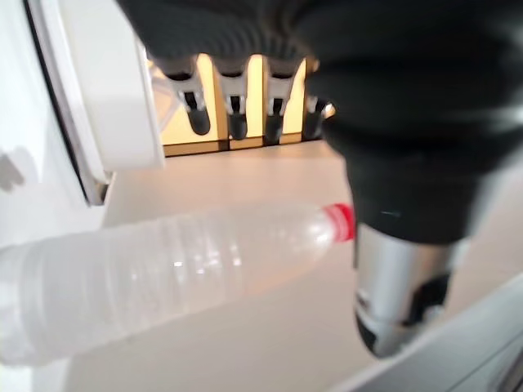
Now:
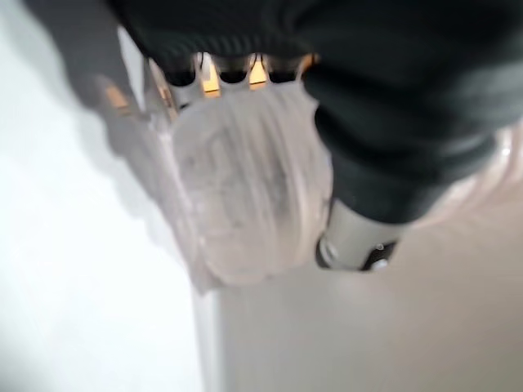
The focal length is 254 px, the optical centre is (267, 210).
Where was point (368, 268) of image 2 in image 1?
on the gripper
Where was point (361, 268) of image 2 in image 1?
on the gripper
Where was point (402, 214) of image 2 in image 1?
on the gripper
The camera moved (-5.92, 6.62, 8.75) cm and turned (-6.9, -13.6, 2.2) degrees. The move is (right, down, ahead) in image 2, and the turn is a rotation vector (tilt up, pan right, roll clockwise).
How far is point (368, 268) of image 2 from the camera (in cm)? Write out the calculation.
Match in image 1: it moves with the camera, so can't triangulate
Depth by eye ≈ 10.6 cm
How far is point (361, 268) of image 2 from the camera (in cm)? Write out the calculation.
Match in image 1: it moves with the camera, so can't triangulate
Depth by eye ≈ 10.6 cm
